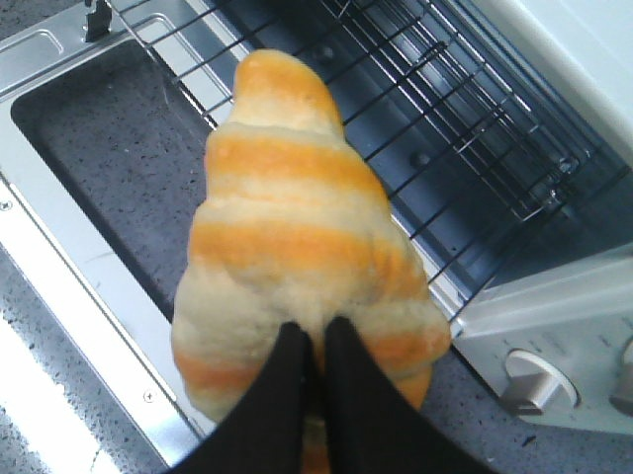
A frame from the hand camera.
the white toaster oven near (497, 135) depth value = 13.4 inches.
